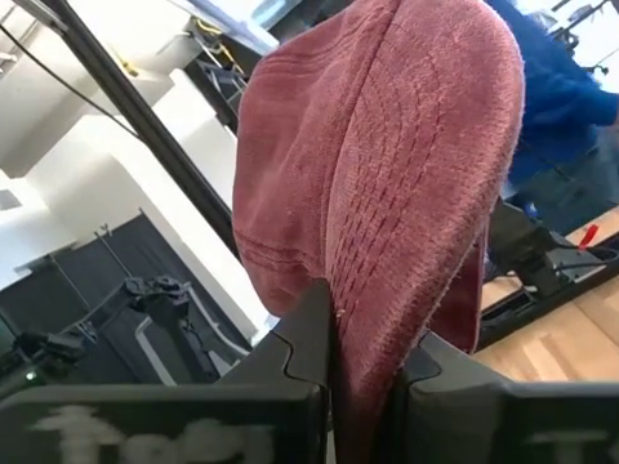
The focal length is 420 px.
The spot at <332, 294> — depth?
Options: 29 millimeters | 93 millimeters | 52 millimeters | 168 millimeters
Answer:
93 millimeters
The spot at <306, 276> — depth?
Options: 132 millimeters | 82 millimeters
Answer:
132 millimeters
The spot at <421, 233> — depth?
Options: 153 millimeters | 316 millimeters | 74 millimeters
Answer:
74 millimeters
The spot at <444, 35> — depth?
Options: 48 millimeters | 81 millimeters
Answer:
81 millimeters
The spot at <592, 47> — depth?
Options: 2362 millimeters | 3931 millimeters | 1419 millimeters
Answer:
3931 millimeters
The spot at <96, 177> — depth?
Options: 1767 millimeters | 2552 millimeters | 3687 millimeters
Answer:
3687 millimeters
